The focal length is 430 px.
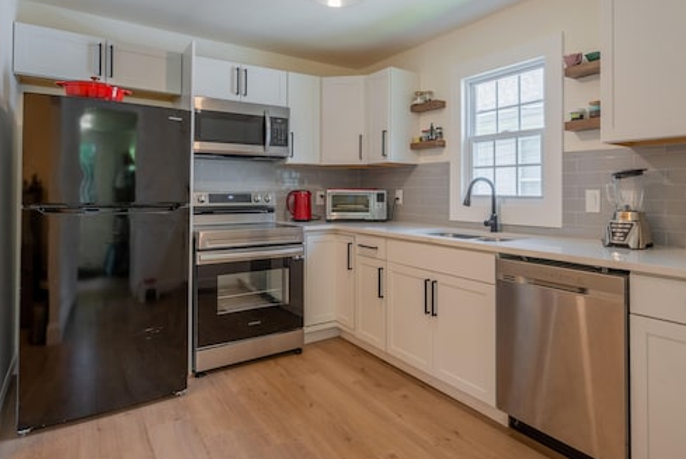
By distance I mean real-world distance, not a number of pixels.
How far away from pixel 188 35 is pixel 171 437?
2808 millimetres

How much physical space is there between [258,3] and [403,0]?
0.95 metres

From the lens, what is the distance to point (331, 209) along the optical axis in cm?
362

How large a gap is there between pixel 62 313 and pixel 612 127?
2.83 m

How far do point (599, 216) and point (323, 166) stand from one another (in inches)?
91.2

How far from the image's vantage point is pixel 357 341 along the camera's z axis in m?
3.28

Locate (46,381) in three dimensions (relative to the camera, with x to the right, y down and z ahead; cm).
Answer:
(-145, 74, 225)

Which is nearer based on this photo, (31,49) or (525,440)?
(525,440)

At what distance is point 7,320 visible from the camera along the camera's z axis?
256cm

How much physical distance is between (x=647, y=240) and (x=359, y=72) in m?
3.07

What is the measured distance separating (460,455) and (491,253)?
94 centimetres

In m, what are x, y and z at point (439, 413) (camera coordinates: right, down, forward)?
(0.53, 0.98, 2.32)

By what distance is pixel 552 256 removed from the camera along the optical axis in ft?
6.06

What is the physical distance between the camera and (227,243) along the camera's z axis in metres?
2.87

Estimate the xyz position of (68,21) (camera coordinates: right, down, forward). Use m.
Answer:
(-1.86, -1.41, 2.95)

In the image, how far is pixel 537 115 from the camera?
2615 mm

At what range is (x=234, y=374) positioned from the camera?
2879 mm

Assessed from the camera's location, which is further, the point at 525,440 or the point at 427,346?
the point at 427,346

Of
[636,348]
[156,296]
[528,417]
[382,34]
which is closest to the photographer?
[636,348]

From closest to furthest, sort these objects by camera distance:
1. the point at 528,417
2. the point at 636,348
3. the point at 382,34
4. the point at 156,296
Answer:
the point at 636,348 → the point at 528,417 → the point at 156,296 → the point at 382,34

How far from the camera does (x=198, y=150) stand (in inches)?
121

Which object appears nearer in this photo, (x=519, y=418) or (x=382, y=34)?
(x=519, y=418)

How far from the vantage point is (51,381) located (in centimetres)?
225
